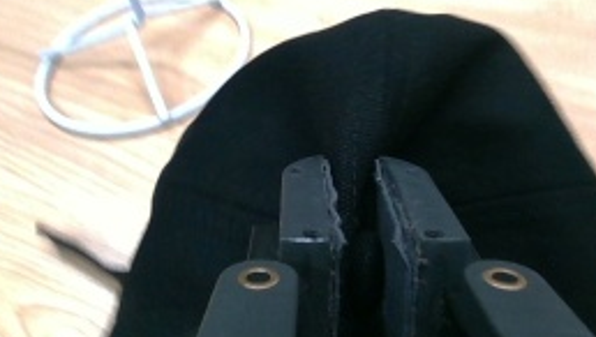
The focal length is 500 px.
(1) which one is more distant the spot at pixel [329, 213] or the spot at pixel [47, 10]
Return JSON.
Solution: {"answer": "spot at pixel [47, 10]"}
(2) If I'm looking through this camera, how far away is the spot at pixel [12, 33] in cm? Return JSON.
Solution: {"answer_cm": 35.7}
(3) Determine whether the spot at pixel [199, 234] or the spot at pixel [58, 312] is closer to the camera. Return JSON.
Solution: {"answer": "spot at pixel [199, 234]"}
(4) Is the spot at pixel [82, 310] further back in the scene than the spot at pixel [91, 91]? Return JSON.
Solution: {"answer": false}
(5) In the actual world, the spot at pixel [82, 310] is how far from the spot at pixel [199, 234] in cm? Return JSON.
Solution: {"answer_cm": 9.9}
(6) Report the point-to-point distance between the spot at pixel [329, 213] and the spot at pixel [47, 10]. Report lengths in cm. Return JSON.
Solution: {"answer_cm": 36.0}
